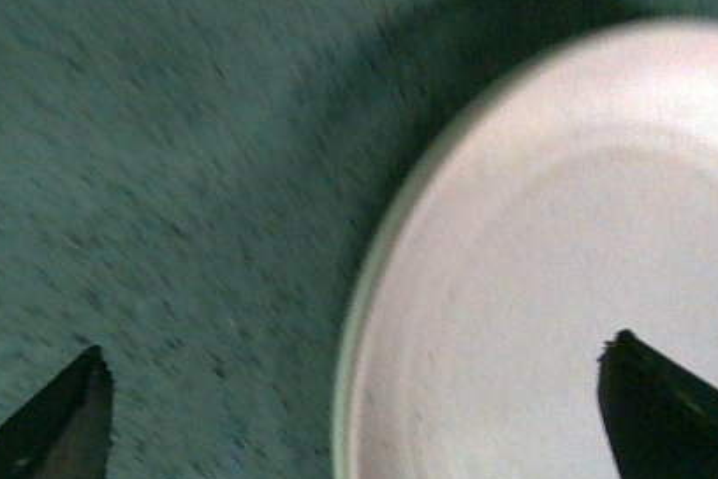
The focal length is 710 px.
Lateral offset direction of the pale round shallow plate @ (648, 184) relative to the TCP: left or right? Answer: I'd say right.
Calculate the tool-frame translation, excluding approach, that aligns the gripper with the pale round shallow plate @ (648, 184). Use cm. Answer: You'd move 11.1cm right and 3.6cm down.
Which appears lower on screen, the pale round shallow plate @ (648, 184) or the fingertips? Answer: The fingertips are lower in the photo.
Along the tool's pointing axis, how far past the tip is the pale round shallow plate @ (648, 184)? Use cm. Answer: Looks like 12.7cm.
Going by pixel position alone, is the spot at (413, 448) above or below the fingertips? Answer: The spot at (413, 448) appears below the fingertips in the image.
